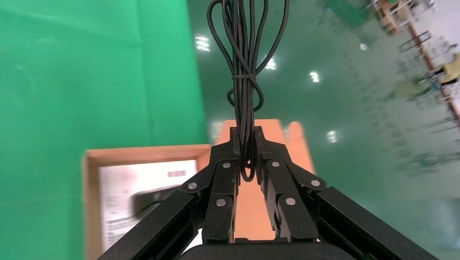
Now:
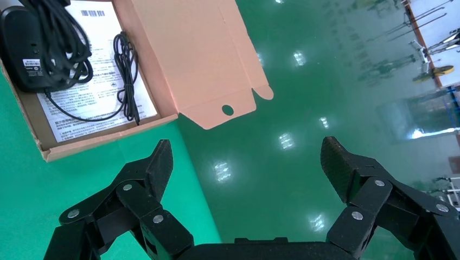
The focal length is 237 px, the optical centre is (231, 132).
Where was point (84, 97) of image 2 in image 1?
out of view
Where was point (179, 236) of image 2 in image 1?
on the gripper
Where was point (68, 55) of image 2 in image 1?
hidden
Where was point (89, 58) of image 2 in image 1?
hidden
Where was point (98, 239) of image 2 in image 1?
on the gripper
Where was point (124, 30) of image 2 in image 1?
hidden
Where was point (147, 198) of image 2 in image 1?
on the gripper
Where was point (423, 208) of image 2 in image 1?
on the gripper
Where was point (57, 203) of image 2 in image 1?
out of view
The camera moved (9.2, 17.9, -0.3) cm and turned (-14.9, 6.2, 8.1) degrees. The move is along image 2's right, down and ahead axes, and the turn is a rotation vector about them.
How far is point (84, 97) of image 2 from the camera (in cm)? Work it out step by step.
Match in image 1: out of view, so can't triangulate
Depth by eye ≈ 34.1 cm
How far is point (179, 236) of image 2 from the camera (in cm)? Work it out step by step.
Match in image 1: it moves with the camera, so can't triangulate
Depth by eye ≈ 7.4 cm
